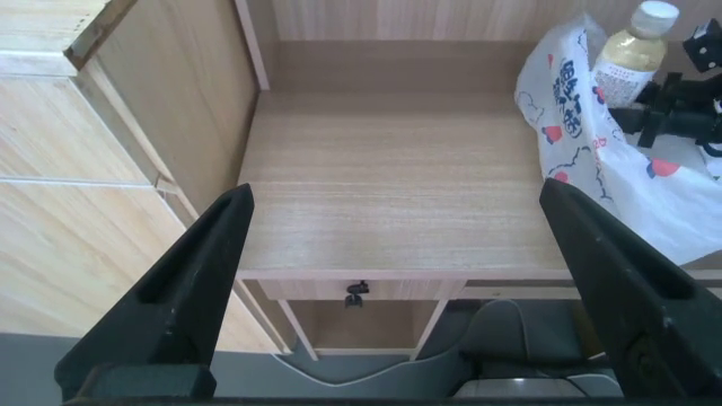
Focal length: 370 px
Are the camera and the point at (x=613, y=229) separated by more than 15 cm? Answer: Nope
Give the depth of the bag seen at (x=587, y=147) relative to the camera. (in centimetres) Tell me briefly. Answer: It's about 36 cm away.
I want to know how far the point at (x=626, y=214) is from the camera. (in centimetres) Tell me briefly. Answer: I'd say 33 cm.
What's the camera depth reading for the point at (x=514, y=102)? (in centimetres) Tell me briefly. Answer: The camera is 54 cm from the point at (x=514, y=102).
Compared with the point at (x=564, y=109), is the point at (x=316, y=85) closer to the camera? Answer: Nope
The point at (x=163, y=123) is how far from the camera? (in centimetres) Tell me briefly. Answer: Close to 32 cm.
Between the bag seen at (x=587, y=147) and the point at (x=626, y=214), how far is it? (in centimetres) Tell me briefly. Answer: It comes to 8 cm.
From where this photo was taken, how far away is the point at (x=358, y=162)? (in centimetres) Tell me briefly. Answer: Roughly 47 cm from the viewpoint.
